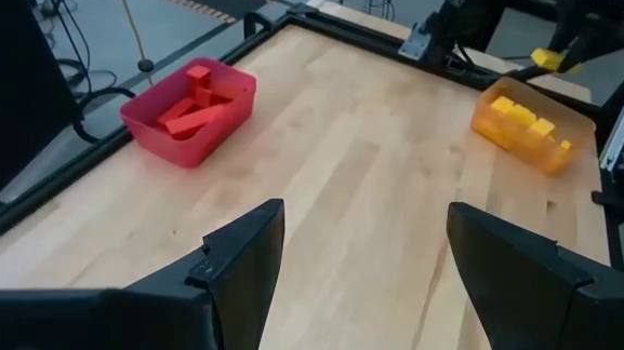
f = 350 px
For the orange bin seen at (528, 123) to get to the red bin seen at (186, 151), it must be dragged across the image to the left.
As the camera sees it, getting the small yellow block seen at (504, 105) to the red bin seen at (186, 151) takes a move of 0.523m left, 0.089m down and 0.154m back.
